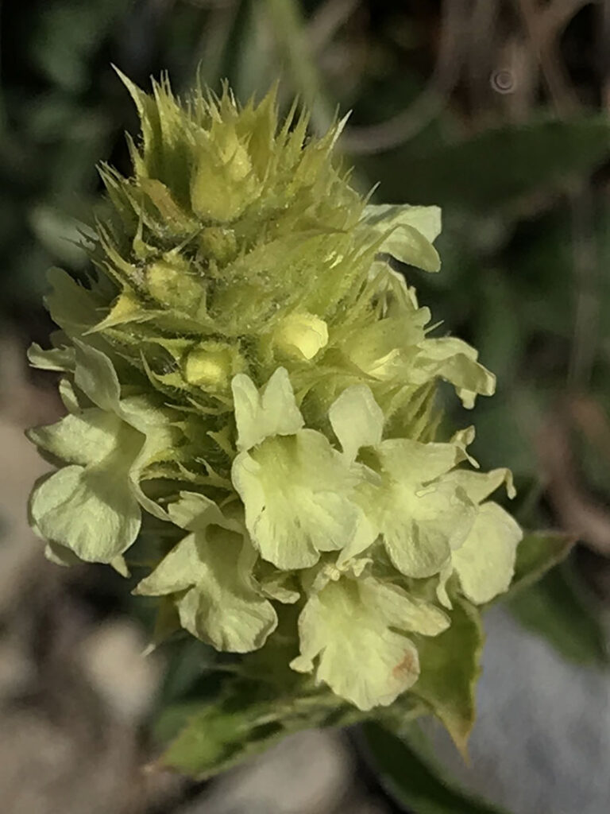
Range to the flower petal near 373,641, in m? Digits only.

0.098

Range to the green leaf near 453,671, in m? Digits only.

0.105

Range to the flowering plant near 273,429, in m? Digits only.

0.090

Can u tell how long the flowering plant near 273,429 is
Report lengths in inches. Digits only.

1.5

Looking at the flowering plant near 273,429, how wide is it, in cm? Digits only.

2.7

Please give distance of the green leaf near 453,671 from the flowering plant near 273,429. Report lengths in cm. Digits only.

2.4

